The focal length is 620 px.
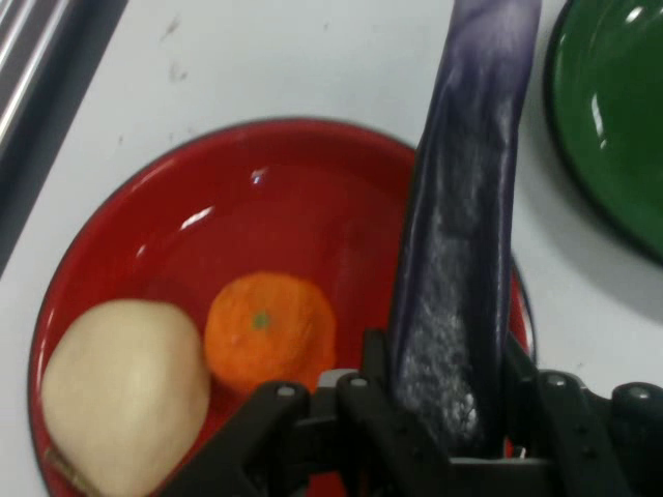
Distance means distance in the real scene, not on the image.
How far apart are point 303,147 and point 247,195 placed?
4.2cm

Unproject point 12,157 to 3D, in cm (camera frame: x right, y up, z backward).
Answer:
(-19.7, 5.6, -39.0)

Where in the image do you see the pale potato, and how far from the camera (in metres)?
(119, 392), 0.262 metres

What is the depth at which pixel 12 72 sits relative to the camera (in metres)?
0.400

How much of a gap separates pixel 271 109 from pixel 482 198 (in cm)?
22.4

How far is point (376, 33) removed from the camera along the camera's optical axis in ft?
1.215

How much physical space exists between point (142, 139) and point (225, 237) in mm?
89

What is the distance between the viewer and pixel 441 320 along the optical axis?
16.1 cm

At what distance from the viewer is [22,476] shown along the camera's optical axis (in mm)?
327

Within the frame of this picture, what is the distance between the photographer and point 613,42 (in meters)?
0.327

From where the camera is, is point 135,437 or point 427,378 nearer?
point 427,378

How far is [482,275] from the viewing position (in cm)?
16.4

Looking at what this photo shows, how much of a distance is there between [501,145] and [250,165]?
0.193 m

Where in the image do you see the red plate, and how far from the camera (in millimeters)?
[281,198], 344 millimeters

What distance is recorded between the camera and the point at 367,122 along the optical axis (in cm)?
35.4

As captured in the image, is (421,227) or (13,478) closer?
(421,227)

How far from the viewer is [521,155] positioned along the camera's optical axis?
328 mm

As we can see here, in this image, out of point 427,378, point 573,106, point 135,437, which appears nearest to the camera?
point 427,378

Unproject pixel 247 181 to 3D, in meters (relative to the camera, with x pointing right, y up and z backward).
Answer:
(-0.047, 0.037, -0.347)

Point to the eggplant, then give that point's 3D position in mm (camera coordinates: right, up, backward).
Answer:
(462, 239), at (35, 2, -167)
